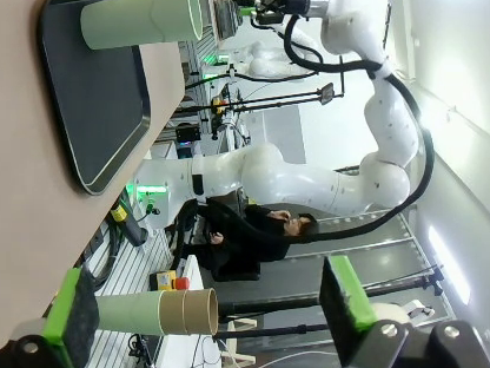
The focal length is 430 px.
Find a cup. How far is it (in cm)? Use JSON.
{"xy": [164, 13], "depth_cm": 53.5}
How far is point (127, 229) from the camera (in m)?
0.930
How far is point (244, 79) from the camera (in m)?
2.511
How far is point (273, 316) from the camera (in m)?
3.408
